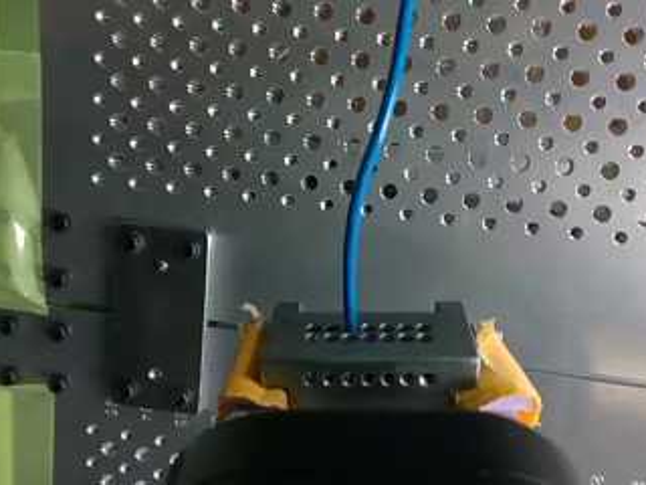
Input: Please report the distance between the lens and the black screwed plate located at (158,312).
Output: 32.4 cm
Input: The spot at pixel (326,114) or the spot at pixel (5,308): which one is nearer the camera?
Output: the spot at pixel (326,114)
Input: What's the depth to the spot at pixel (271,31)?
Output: 29.6 cm
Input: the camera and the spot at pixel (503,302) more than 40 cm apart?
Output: no
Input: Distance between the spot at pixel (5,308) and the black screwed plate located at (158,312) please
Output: 9.0 cm
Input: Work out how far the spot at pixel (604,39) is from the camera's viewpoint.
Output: 26.8 cm
